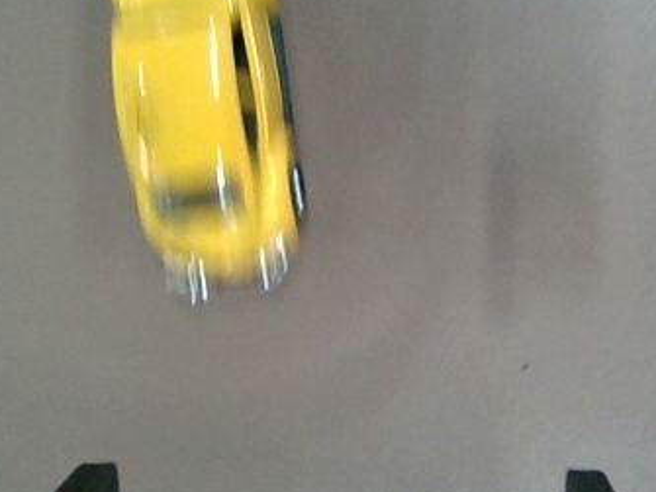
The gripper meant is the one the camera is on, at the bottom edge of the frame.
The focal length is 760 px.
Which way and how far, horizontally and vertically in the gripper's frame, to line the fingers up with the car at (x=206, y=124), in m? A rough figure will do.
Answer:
0.04 metres to the left, 0.08 metres up
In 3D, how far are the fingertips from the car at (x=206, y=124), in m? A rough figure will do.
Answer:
0.09 metres
